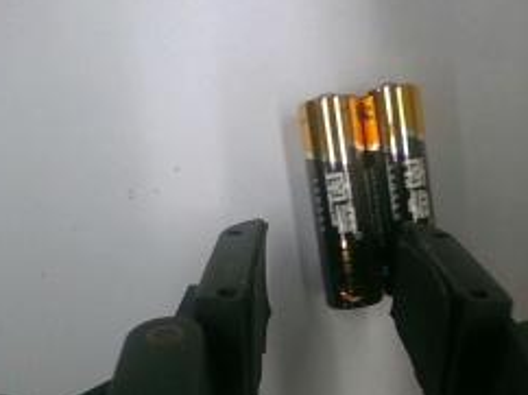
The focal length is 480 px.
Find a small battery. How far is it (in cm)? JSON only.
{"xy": [330, 125], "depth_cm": 10.7}
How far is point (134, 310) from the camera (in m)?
0.122
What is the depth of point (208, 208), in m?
0.120
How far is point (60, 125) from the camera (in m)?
0.116
